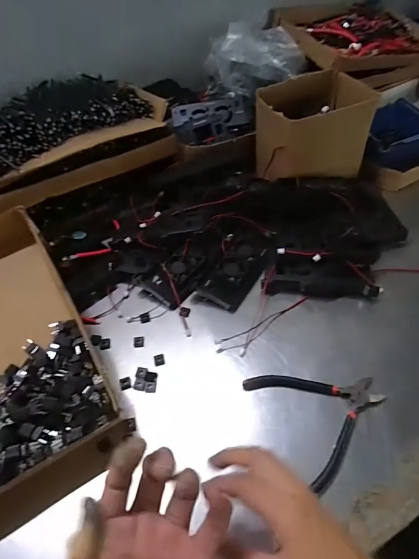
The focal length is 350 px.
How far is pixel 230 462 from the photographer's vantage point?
0.312 metres

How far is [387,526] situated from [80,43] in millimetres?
1799

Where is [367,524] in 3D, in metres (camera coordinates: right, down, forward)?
(0.142, 0.221, 0.313)

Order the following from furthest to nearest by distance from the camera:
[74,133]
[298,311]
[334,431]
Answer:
[74,133] > [298,311] > [334,431]

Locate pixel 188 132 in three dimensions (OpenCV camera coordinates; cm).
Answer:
(-3.8, -26.9, 63.5)

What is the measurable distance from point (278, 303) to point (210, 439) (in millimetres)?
195

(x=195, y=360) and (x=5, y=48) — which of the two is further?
(x=5, y=48)

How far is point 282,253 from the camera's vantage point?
482mm

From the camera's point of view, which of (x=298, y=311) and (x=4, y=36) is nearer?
(x=298, y=311)

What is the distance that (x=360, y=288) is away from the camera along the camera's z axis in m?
0.466

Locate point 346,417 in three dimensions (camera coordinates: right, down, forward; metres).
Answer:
(0.145, 0.146, 0.368)

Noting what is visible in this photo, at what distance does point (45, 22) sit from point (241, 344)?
1.393 m

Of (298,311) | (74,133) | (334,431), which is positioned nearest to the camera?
(334,431)

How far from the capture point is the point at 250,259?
0.513 metres

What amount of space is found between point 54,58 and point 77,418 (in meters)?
1.484

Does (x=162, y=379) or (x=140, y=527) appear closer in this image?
(x=140, y=527)

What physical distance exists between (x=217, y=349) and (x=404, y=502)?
24.4 cm

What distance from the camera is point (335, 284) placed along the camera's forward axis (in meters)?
0.476

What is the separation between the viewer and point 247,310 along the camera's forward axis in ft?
1.581

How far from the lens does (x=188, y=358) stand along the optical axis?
44.6 cm

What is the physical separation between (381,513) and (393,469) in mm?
43

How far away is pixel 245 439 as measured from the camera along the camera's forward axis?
377 mm

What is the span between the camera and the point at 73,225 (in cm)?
57.2
